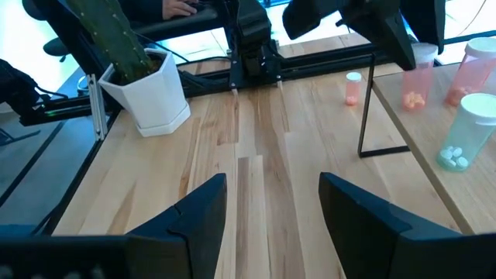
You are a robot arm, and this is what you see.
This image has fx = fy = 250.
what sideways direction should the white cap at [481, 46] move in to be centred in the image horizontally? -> Left
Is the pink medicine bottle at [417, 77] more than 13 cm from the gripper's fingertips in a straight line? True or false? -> True
